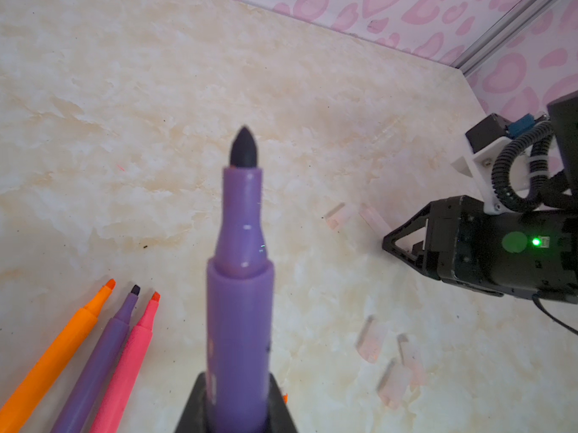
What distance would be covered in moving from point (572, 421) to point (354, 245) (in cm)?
32.1

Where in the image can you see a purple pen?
[240,308]

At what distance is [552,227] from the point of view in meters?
0.232

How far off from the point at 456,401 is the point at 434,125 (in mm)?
392

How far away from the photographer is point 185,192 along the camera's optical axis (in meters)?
0.254

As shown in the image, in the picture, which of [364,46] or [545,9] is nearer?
[364,46]

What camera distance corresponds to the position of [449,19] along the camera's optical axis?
0.630 m

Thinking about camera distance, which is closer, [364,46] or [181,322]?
[181,322]

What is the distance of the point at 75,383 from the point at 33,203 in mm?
127

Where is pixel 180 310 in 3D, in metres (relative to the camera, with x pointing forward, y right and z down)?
(0.211, -0.086, 0.070)

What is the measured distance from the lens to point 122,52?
282mm

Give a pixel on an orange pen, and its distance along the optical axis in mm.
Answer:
[34,378], 141 mm

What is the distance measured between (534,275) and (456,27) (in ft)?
1.924

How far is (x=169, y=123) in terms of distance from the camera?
0.905ft

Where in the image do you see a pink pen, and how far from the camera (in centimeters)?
[119, 382], 16.2 centimeters

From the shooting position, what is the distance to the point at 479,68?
73.1cm

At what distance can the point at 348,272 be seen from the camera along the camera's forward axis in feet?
1.036

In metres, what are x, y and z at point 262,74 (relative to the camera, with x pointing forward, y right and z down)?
(0.378, -0.038, -0.172)

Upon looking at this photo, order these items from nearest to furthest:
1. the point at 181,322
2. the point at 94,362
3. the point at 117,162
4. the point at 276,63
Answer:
the point at 94,362, the point at 181,322, the point at 117,162, the point at 276,63

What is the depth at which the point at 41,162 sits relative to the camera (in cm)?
19.8
